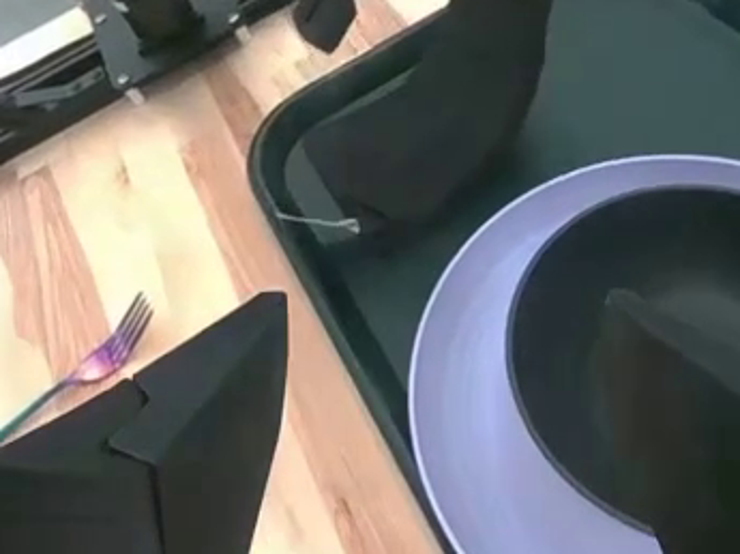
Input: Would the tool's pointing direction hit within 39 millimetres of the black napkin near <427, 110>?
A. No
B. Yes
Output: A.
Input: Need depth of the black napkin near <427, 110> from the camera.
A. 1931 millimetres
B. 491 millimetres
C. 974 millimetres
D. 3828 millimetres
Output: B.
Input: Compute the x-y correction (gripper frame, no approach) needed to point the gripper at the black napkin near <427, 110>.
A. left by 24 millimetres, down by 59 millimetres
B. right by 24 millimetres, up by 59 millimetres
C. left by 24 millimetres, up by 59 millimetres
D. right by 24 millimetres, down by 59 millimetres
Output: D.
